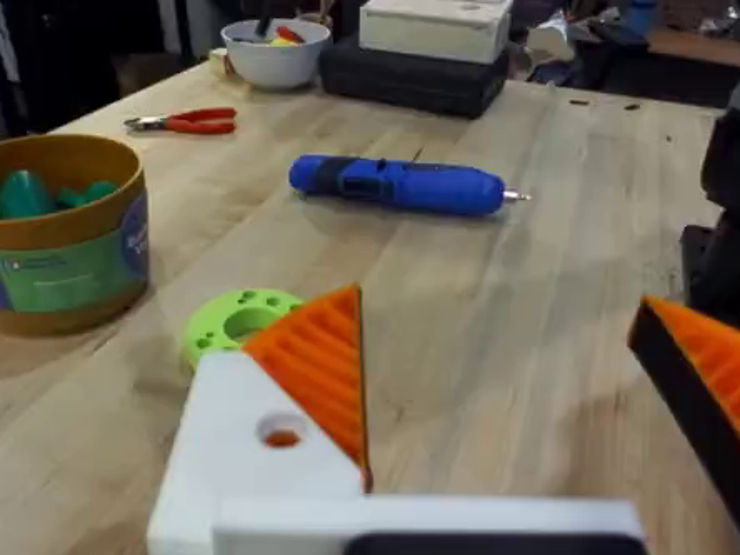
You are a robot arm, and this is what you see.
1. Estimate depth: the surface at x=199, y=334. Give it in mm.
Around 398 mm
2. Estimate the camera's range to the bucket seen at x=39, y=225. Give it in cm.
Around 36.1 cm
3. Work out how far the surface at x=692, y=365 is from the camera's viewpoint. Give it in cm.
Around 18.0 cm
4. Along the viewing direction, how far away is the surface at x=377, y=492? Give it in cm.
Around 33.0 cm
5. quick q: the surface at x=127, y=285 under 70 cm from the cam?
Yes
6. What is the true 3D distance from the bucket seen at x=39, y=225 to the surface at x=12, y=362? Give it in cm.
Around 10.3 cm
